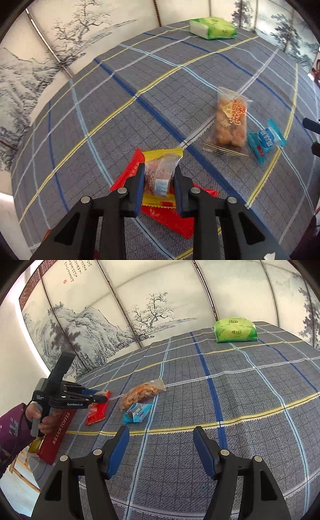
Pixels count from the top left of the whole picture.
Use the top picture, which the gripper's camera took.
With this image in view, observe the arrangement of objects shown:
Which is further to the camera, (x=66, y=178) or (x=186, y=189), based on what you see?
(x=66, y=178)

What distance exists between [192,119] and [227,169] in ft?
0.260

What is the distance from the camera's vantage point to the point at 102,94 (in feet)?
0.709

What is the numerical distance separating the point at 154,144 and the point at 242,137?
108 millimetres

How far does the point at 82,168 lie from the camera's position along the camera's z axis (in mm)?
158

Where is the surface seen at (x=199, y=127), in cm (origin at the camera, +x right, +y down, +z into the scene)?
(5.2, -1.1, 15.2)

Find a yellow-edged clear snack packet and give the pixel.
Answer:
(160, 176)

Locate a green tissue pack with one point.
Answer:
(213, 28)

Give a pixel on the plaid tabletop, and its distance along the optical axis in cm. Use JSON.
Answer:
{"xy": [120, 120], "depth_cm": 17.9}

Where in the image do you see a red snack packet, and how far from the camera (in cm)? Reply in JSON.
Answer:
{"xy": [170, 218], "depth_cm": 10.2}

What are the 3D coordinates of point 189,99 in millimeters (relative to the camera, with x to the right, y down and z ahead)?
(45, -55, 173)

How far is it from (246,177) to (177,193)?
0.097 meters

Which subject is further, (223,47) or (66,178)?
(223,47)

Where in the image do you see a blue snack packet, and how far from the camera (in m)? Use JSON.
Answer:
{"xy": [264, 140], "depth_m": 0.107}

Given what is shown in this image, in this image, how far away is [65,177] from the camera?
15.6 centimetres

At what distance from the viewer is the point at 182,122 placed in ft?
0.521

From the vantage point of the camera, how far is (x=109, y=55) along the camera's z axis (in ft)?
0.978

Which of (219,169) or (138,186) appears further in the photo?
(219,169)

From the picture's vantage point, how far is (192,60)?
8.40 inches

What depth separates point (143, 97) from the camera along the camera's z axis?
189 millimetres

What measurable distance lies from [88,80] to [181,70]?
0.761 ft

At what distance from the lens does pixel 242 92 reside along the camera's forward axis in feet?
0.533
